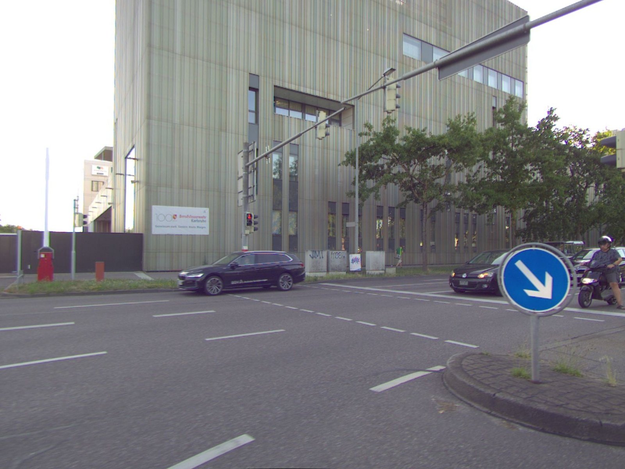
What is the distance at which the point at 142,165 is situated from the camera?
71.5 feet

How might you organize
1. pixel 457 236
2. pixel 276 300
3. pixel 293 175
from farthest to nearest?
pixel 457 236 > pixel 293 175 > pixel 276 300

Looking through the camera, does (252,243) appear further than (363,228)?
No

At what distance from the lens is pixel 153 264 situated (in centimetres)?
2186

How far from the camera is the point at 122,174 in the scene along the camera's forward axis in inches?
1149

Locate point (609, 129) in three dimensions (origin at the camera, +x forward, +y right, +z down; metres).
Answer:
(5.79, 4.25, -1.45)

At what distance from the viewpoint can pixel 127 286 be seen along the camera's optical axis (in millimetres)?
13854

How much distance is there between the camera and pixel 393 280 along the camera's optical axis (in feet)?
59.3

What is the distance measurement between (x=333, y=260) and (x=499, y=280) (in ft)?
54.5

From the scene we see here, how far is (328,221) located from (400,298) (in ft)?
61.2

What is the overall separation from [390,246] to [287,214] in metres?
10.1

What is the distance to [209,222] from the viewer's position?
78.1ft

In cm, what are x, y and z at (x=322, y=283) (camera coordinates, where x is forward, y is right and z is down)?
(1651, 42, 201)

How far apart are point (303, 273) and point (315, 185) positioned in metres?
14.2

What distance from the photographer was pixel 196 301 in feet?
34.6

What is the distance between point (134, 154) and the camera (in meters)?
24.1

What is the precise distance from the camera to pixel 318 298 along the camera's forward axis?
11.1 meters

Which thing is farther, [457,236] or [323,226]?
[457,236]

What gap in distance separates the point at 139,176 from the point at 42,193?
23.9 ft

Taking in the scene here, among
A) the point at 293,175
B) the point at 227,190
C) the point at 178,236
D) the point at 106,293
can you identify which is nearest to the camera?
the point at 106,293

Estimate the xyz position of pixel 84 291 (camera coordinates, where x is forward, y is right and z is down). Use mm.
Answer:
(13020, -7971, 1916)

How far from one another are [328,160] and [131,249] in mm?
15125

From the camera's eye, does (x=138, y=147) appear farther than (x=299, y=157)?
No
